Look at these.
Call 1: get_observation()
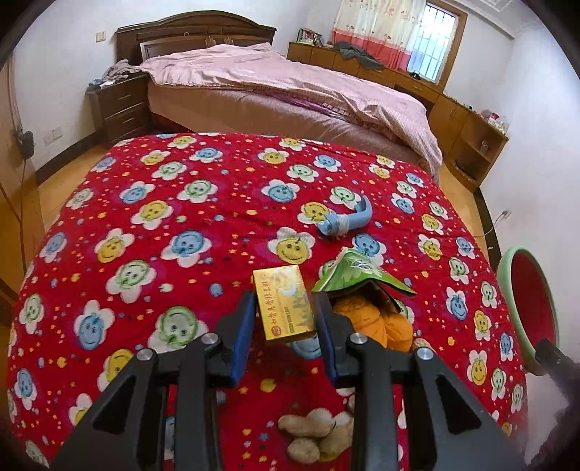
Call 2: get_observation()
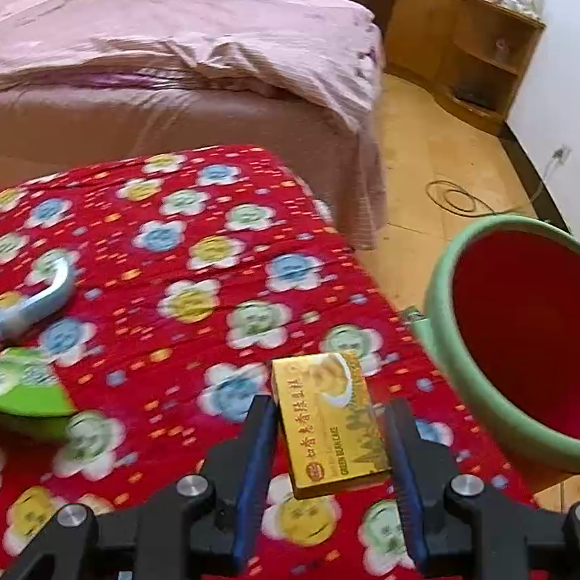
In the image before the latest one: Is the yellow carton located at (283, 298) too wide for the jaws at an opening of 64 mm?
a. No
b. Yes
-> a
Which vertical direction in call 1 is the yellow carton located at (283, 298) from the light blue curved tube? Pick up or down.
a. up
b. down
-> b
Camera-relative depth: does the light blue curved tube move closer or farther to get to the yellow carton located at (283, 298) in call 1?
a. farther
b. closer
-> b
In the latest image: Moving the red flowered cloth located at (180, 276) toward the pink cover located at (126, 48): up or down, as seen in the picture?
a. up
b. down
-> a
